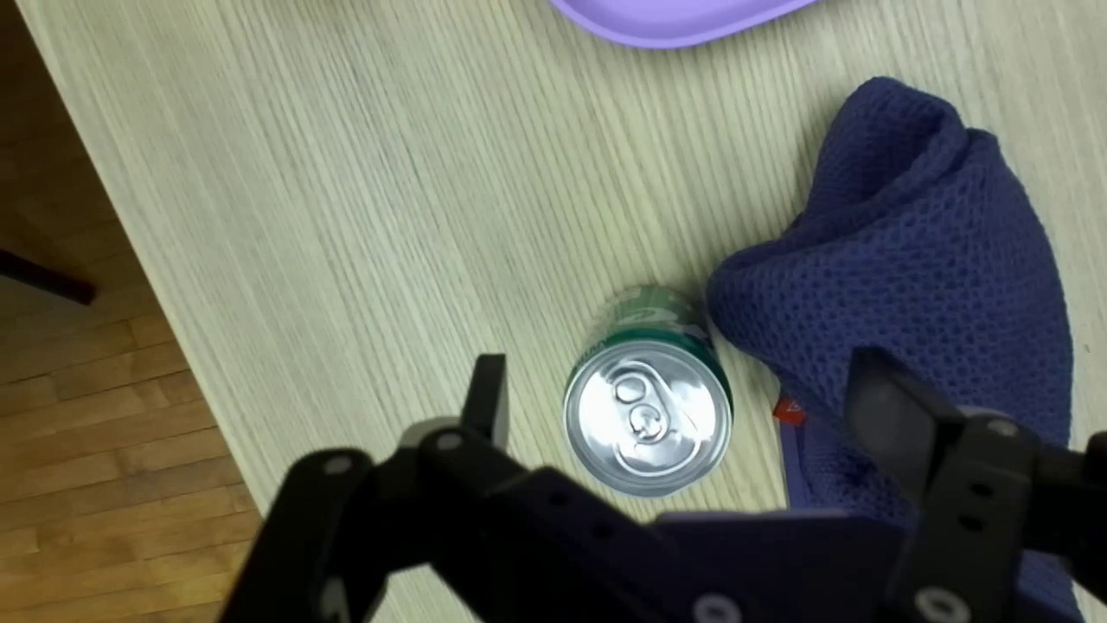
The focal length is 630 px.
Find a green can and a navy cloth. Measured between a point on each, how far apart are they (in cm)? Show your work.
Green can: pixel (647, 392), depth ≈ 20.2 cm
Navy cloth: pixel (909, 269), depth ≈ 21.3 cm
Difference in the image plane ≈ 9.8 cm
Depth difference = 21.3 - 20.2 = 1.1 cm
Distance = sqrt(difference in the image plane^2 + depth difference^2) = sqrt(9.8^2 + 1.1^2) = 9.9 cm
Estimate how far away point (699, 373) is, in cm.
19.9
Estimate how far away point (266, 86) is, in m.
0.304
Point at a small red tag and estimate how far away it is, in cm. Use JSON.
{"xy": [790, 414], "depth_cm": 28.1}
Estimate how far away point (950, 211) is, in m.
0.205
